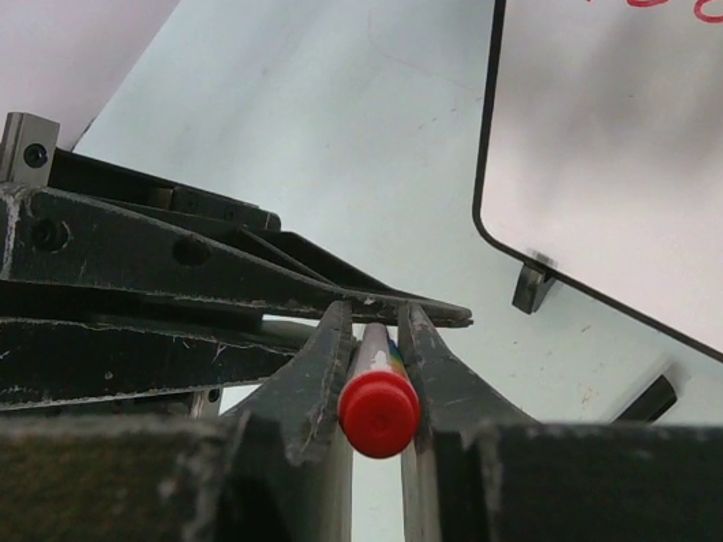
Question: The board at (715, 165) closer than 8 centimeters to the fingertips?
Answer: no

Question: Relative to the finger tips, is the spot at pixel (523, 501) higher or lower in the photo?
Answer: lower

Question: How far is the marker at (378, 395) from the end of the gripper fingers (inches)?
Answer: 2.7 inches

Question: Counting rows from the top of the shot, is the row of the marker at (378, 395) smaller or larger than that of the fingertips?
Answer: larger

